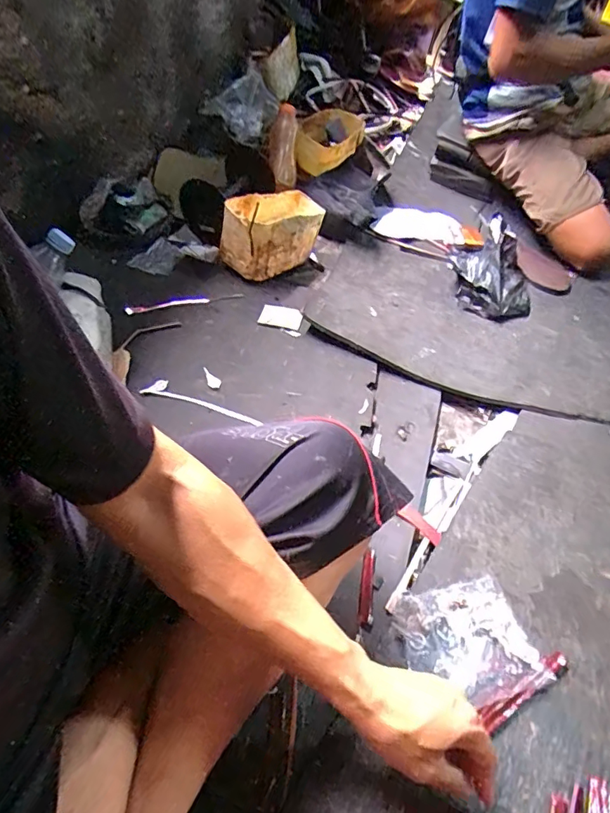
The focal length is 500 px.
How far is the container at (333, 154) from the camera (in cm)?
122.3
